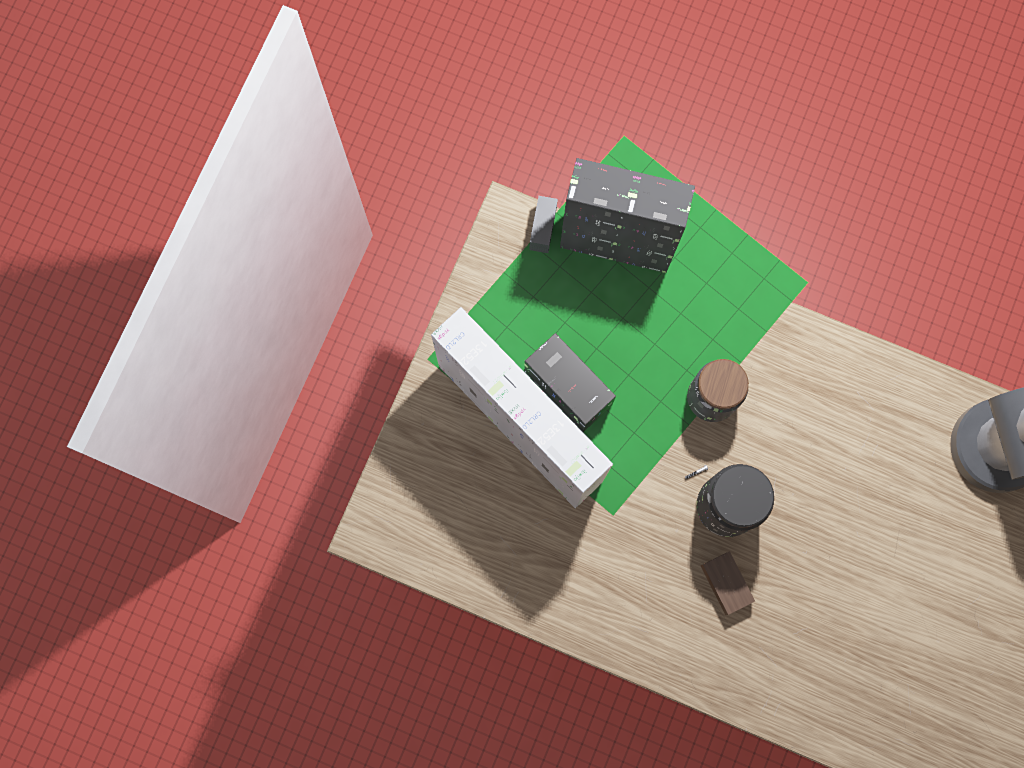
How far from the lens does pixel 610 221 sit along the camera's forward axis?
1.83 metres

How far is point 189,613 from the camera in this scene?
2555mm

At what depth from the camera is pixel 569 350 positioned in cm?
190.2

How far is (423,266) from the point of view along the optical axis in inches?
105.55

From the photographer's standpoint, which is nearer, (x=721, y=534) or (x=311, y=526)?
(x=721, y=534)

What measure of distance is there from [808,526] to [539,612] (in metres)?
0.40

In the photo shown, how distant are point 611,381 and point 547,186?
840 millimetres

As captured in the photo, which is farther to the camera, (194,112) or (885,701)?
(194,112)

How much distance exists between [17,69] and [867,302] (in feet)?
5.78

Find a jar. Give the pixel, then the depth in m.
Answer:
(718, 390), 1.858 m

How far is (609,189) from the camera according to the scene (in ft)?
5.87

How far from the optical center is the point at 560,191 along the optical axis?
2710mm

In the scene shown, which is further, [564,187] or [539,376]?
[564,187]

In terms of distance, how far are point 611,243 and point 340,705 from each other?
1094mm

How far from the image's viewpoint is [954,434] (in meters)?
1.94

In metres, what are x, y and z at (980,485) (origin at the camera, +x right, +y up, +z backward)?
(0.660, -0.143, -1.923)

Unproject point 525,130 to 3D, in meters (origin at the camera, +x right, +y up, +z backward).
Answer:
(0.027, 0.508, -2.734)

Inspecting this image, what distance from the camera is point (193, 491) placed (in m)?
2.18
